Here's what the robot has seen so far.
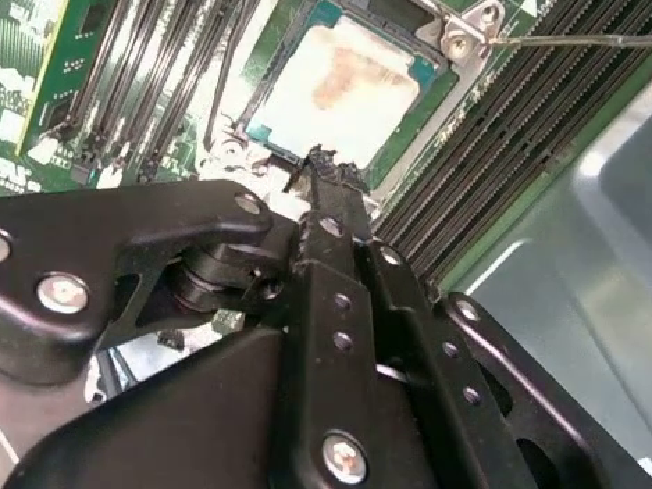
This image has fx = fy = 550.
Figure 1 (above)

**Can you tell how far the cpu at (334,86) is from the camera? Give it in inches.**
7.1 inches

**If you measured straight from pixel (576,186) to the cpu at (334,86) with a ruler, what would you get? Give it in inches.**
3.9 inches

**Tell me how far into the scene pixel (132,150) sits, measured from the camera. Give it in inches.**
7.6 inches

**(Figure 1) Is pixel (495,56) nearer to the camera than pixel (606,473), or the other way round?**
Pixel (606,473)

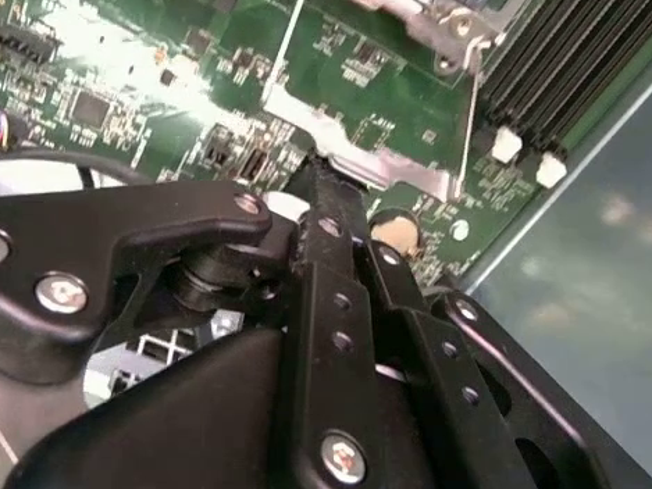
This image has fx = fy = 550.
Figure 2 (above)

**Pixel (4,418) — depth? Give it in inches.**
2.4 inches

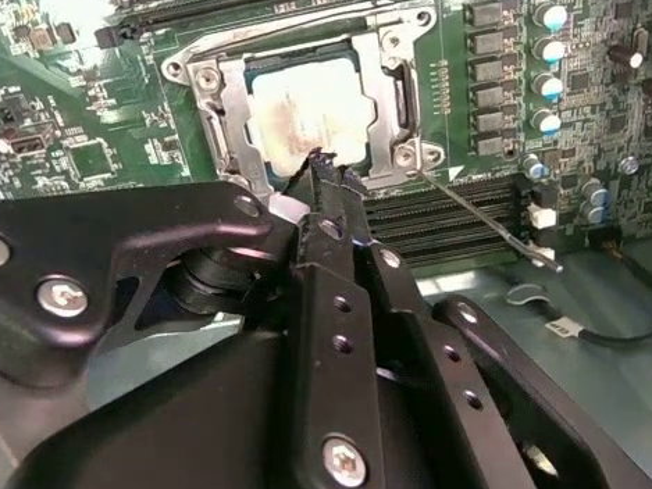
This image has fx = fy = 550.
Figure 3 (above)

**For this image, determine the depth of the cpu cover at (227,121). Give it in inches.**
8.2 inches

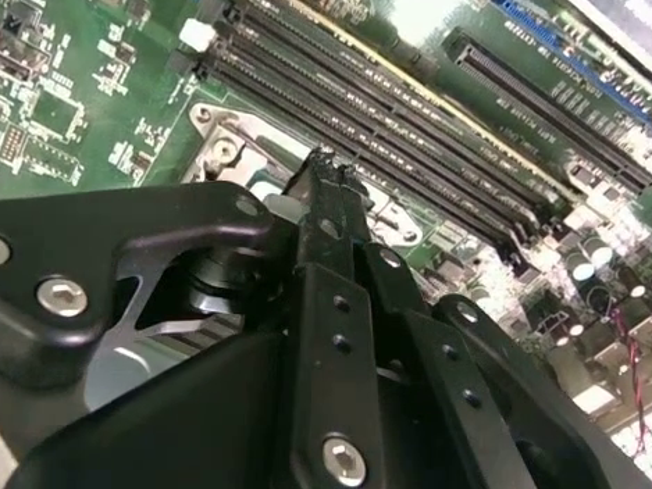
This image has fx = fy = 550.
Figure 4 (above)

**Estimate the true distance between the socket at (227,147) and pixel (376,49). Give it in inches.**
2.4 inches

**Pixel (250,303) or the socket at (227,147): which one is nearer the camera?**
Pixel (250,303)

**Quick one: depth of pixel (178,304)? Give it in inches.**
4.1 inches

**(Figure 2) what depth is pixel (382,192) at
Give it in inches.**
8.4 inches

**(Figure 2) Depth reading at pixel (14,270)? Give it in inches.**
2.6 inches

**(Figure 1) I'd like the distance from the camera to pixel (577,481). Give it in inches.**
3.8 inches

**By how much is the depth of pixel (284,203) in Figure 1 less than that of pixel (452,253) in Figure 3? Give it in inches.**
4.3 inches

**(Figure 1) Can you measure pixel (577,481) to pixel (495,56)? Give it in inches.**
5.4 inches

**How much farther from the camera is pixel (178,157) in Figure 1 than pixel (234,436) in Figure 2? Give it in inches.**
5.3 inches

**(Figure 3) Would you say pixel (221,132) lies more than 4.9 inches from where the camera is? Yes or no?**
Yes

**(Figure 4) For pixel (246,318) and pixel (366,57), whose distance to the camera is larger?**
Pixel (366,57)

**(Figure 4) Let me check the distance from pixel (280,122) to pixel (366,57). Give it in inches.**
1.5 inches

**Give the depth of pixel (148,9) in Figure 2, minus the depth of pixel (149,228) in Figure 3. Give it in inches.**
3.2 inches

